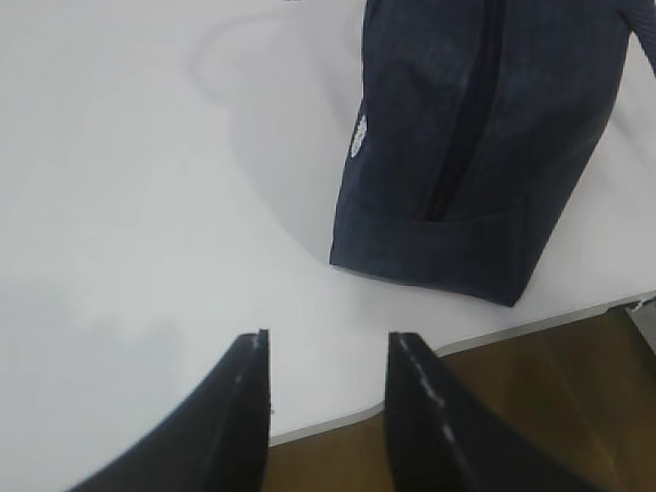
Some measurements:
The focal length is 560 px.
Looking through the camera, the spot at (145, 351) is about 356 millimeters away.
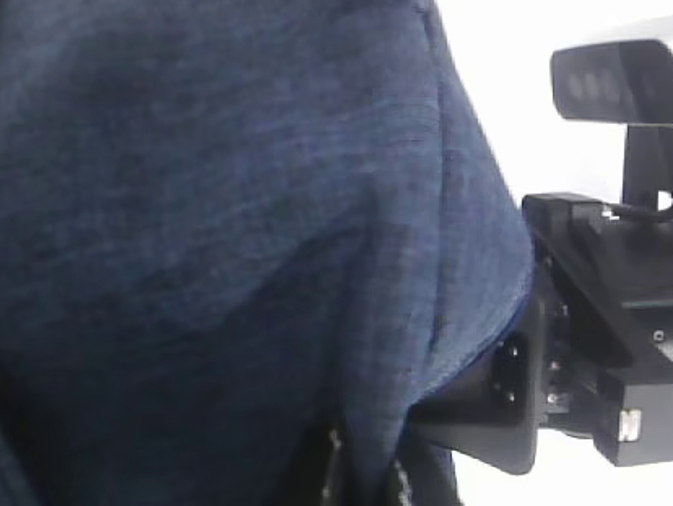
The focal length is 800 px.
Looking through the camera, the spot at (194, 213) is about 115 millimeters away.
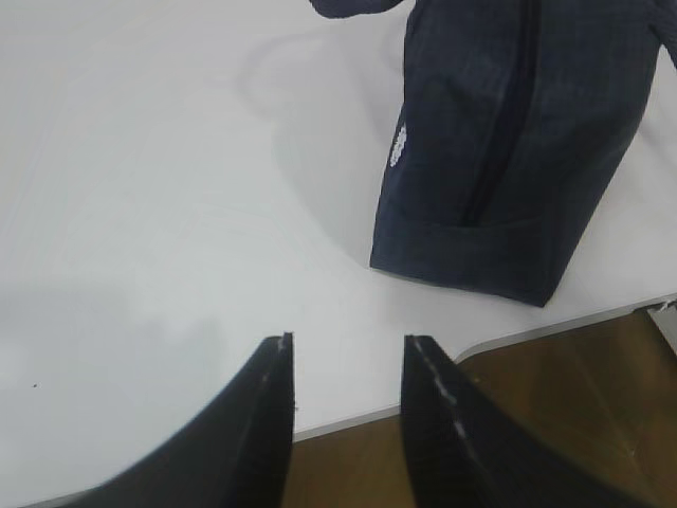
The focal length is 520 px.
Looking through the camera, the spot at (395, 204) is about 313 millimeters away.
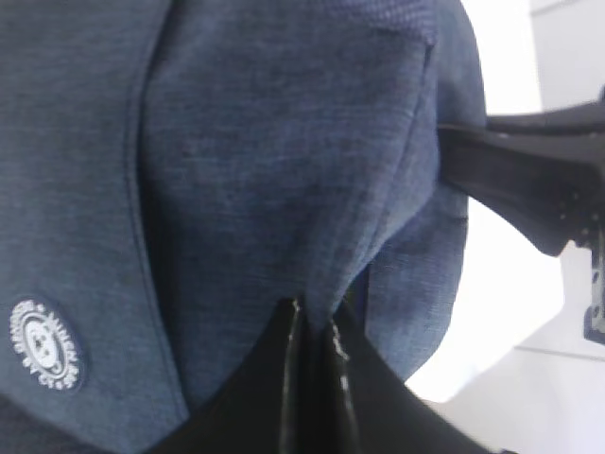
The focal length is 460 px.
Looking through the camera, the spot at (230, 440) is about 63 millimeters away.
